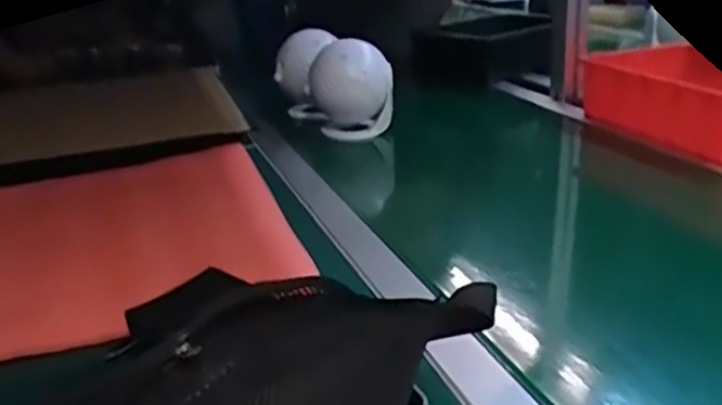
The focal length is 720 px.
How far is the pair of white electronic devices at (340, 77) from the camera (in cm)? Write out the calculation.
Edge pixels: (274, 80), (393, 80)
Real size ≈ 18.2 cm
Size in pixels = 393 - 274 = 119 px
Distance from the camera = focal length × real size / size in pixels = 720 × 18.2 / 119 = 110.1 cm
